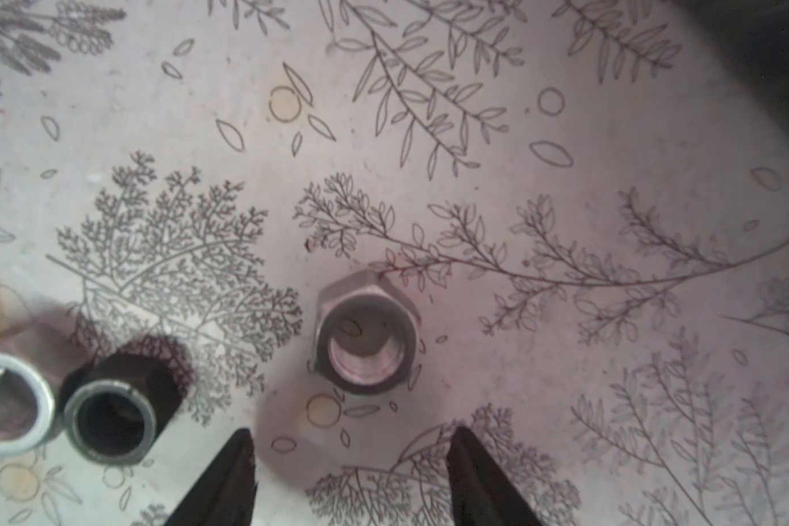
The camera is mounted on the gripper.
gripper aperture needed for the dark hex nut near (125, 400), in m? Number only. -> 0.020
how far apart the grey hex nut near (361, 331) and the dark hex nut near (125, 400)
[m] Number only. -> 0.059
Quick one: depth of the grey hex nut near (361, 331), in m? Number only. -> 0.098
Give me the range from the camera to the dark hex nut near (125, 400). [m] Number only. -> 0.093
